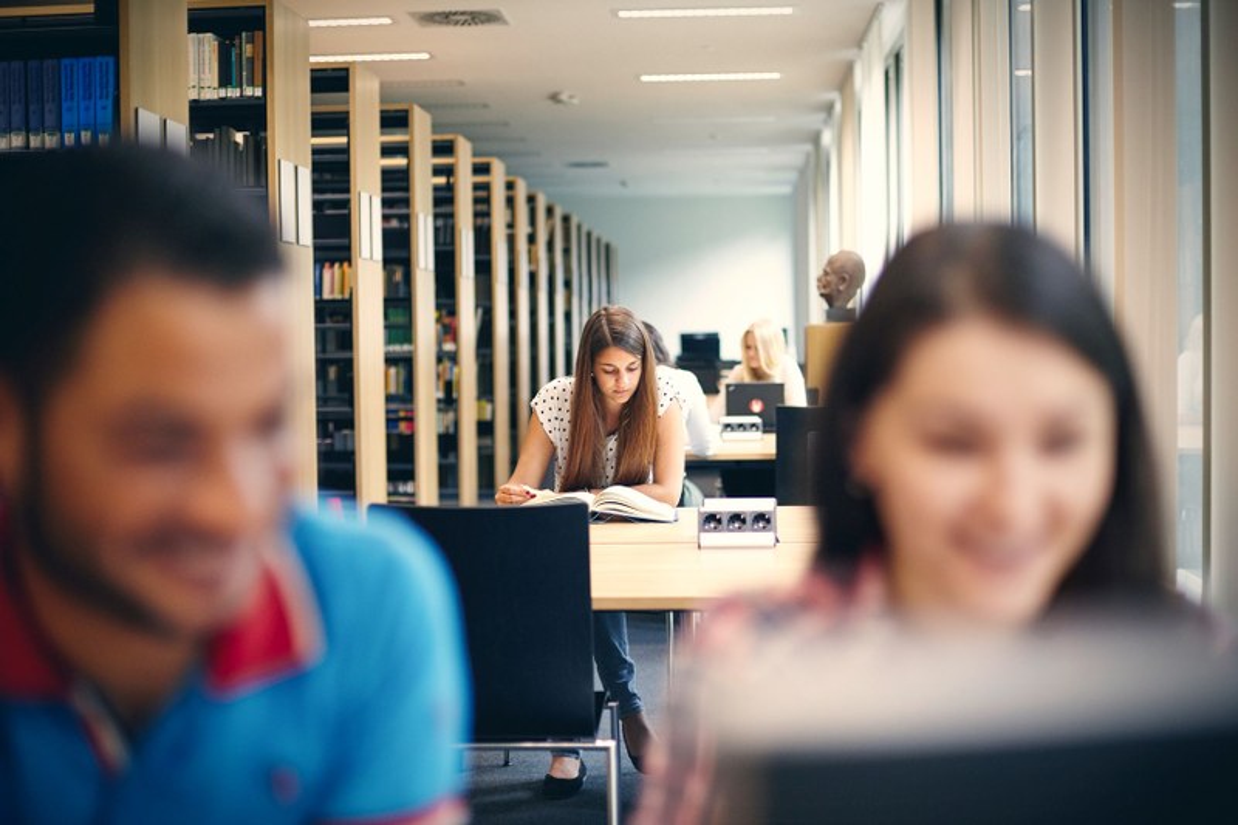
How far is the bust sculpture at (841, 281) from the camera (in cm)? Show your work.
Endpoints: (848, 249), (830, 322)
Physical span ≈ 34.4 cm
Span in pixels = sqrt((848 - 830)^2 + (322 - 249)^2) = 75 px
Focal length ≈ 1270 px
Distance from the camera = focal length * physical span / span in pixels = 1270 * 34.4 / 75 = 582.5 cm
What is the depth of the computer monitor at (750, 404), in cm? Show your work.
Endpoints: (724, 404), (784, 404)
Physical span ≈ 29.5 cm
Span in pixels = 784 - 724 = 60 px
Distance from the camera = focal length * physical span / span in pixels = 1270 * 29.5 / 60 = 624.4 cm
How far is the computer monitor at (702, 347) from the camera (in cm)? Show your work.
Endpoints: (680, 347), (720, 347)
Physical span ≈ 37.8 cm
Span in pixels = 720 - 680 = 40 px
Distance from the camera = focal length * physical span / span in pixels = 1270 * 37.8 / 40 = 1200.2 cm
